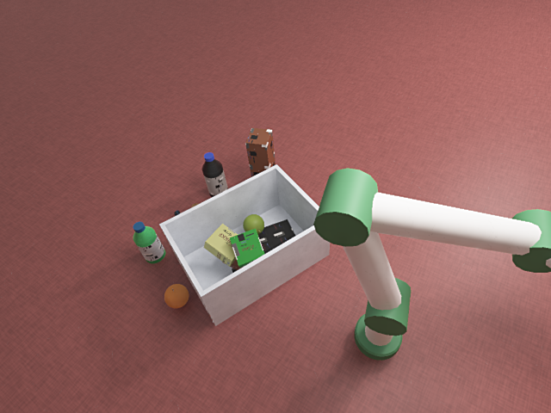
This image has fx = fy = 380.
(1) Depth order question: does point x=386, y=63 come after point x=192, y=255 going away from the camera? Answer yes or no.
Solution: yes
(2) Distance of point x=145, y=242 relative to the bottle near x=148, y=243 in inches? Just the number.
Solution: 0.3
(3) Say whether the box near x=260, y=151 is located less than 21 in from the camera that shot this. Answer yes or no.
Solution: no
(4) Along the viewing direction, how far away is the bottle near x=148, y=243 in inches? Just the number.
Solution: 41.8
(5) Need to know the nearer one: point x=440, y=225 or point x=219, y=319.
Solution: point x=440, y=225
(6) So how far away from us is point x=145, y=242 in this picture in inches? Just the number.
Solution: 41.6
